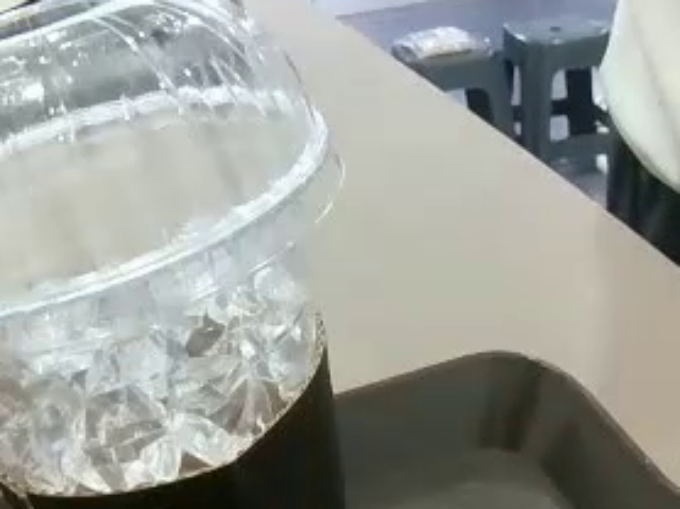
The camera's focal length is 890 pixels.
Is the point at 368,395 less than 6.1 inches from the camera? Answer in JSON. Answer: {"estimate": false}
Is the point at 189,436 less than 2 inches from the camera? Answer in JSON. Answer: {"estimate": false}
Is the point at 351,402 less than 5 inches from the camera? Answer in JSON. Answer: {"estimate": false}
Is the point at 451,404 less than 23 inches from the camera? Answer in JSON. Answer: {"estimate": true}
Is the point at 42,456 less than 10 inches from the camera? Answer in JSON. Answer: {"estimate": true}
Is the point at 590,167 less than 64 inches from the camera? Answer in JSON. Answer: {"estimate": false}
